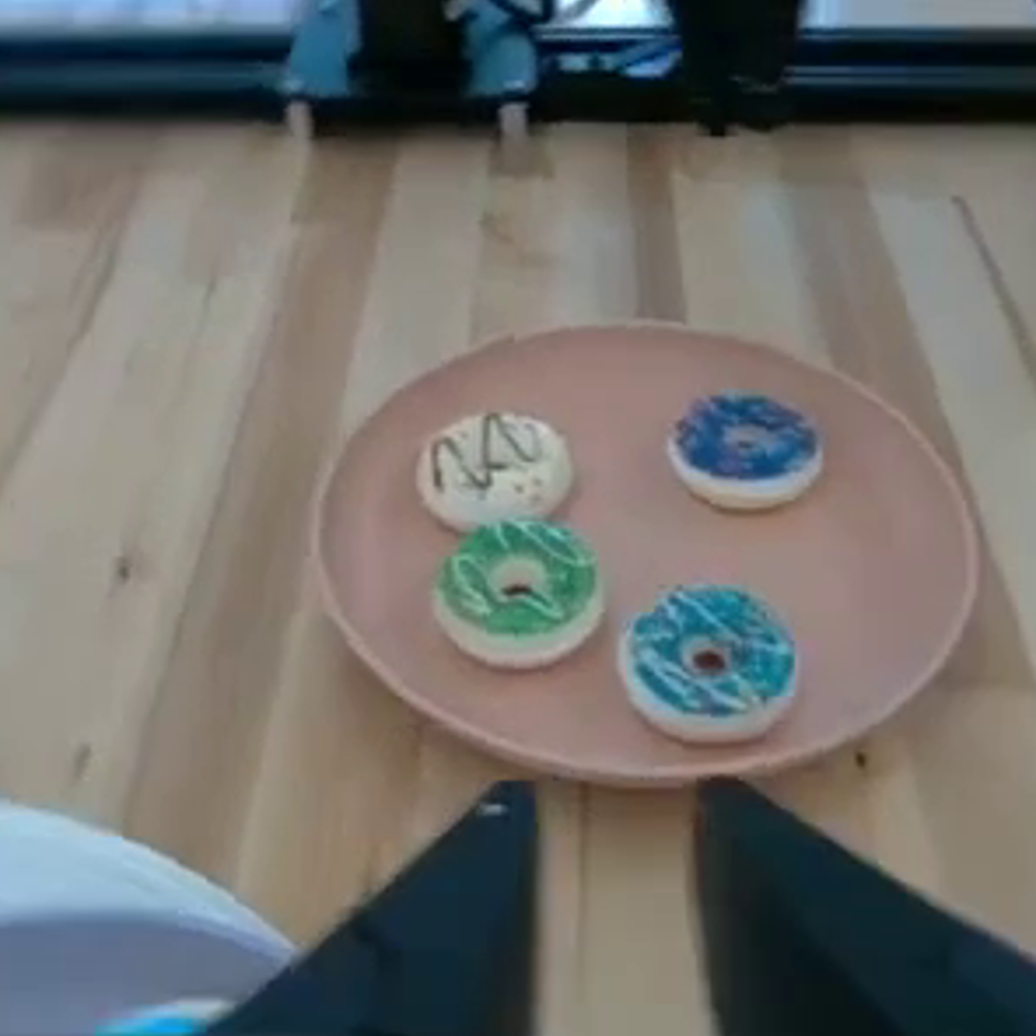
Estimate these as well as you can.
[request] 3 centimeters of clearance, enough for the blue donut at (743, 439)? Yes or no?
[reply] no
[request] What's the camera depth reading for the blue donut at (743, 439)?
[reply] 37.2 centimeters
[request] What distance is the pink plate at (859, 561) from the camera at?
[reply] 34.9 centimeters
